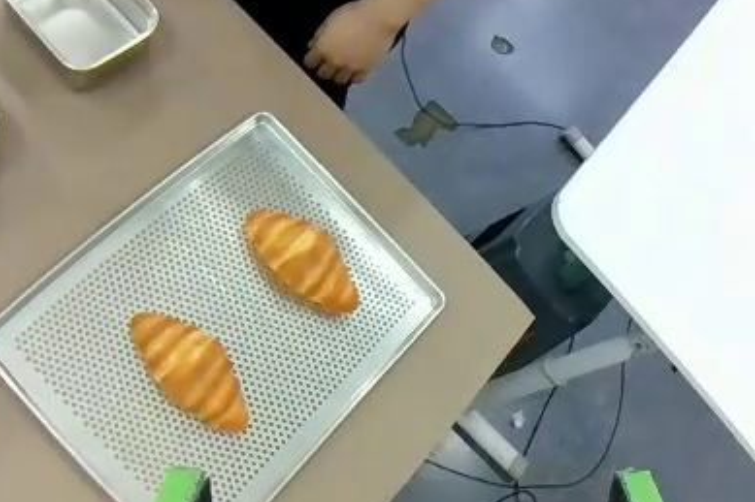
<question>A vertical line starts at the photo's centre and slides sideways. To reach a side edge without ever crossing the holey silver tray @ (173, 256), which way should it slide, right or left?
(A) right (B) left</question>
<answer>(A) right</answer>
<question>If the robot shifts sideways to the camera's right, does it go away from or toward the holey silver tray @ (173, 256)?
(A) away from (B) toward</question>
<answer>(A) away from</answer>
